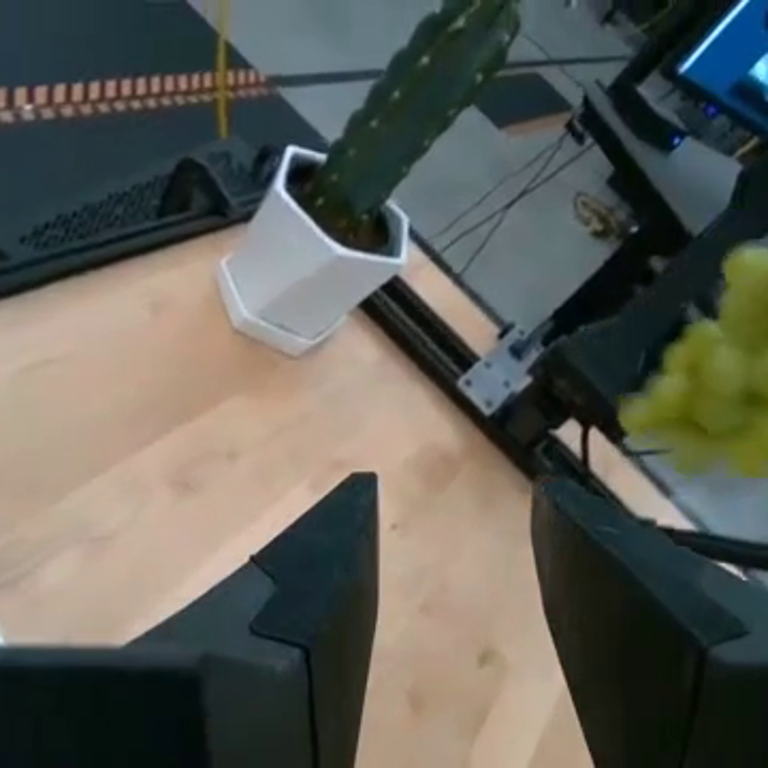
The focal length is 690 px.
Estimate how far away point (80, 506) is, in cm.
46.1
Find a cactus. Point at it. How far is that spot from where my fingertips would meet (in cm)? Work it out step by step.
Where the fingertips would meet: at (453, 511), depth ≈ 11.0 cm
Cactus: at (453, 56), depth ≈ 47.1 cm
Ahead = object depth − fingertip depth = 47.1 − 11.0 = 36.1 cm
Right of the fingertips ≈ 3.4 cm
Down from the fingertips ≈ -24.8 cm
Total distance = √(ahead² + right² + down²) = √(36.1² + 3.4² + (-24.8)²) = 43.9 cm
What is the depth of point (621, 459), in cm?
86.2
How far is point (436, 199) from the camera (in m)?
2.97
